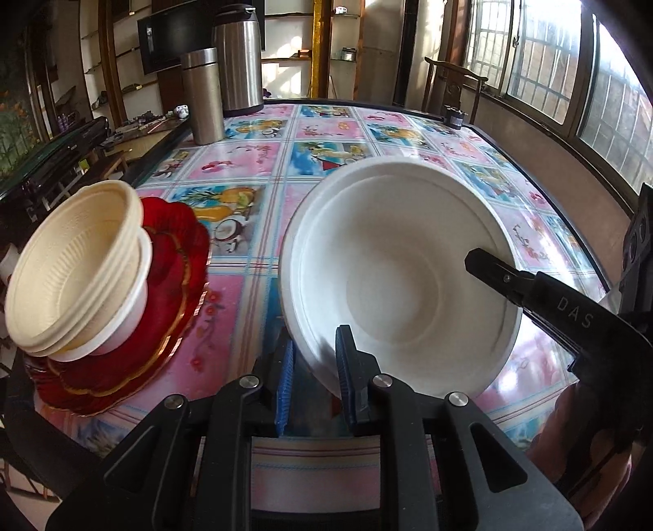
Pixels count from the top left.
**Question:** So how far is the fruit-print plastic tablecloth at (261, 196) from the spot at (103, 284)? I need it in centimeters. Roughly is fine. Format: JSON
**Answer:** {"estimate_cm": 21}

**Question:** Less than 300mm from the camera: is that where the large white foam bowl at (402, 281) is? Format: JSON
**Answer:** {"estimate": true}

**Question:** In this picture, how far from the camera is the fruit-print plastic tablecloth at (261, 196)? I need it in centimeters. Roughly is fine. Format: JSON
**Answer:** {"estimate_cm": 28}

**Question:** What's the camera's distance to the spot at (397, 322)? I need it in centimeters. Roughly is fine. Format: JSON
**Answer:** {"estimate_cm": 16}

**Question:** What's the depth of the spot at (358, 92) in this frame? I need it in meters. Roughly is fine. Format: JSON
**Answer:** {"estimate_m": 1.90}

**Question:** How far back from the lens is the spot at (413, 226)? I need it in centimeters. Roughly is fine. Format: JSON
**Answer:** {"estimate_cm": 17}

